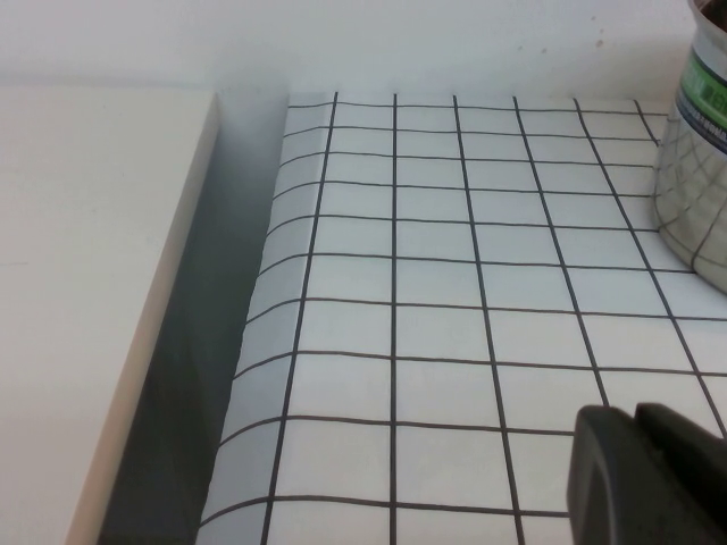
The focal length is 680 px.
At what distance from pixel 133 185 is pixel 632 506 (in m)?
0.443

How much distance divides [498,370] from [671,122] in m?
0.186

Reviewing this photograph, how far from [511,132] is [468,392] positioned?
0.266 m

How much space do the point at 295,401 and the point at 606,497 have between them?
0.787 ft

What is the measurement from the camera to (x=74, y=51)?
0.565 m

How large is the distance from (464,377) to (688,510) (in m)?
0.255

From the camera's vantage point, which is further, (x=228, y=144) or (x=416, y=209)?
(x=228, y=144)

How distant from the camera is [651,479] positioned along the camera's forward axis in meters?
0.085

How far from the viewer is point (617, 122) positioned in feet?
1.763

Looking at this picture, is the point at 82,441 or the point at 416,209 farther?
the point at 416,209

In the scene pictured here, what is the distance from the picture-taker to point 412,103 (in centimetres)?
55.8

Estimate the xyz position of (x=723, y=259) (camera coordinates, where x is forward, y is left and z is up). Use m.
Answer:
(0.373, -0.196, 0.012)

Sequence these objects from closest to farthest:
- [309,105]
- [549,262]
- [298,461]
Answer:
[298,461] < [549,262] < [309,105]

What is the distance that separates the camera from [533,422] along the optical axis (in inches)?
12.32

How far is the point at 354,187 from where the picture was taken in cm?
46.2

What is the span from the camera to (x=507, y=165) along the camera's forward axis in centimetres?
48.7

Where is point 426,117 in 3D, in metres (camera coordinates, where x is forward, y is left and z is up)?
(0.541, -0.053, 0.129)

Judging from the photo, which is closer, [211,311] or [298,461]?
[298,461]

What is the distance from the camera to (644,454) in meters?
0.092

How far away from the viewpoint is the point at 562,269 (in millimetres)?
398

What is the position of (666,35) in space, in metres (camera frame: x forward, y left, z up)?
(0.535, -0.237, 0.191)

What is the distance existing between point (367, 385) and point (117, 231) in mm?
204

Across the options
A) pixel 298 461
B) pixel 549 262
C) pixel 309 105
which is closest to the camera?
pixel 298 461
